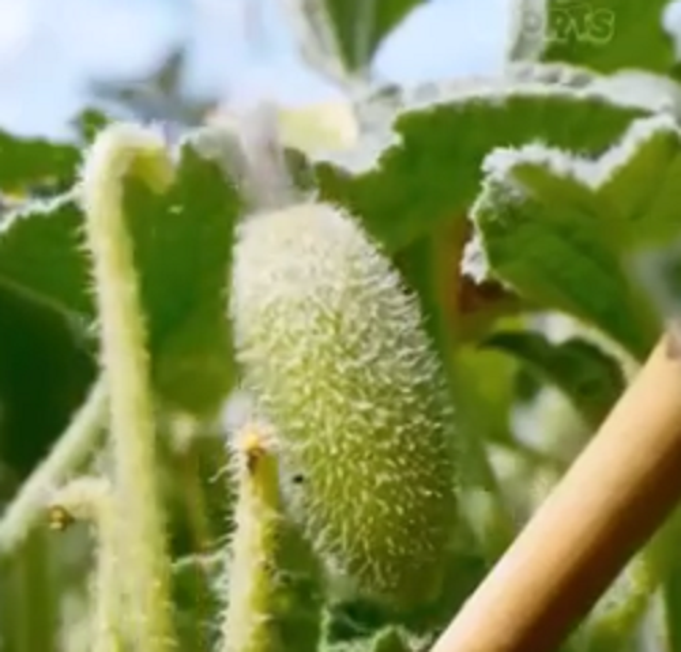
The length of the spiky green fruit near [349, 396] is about 0.04 m.
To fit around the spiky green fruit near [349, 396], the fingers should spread 0.02 m.
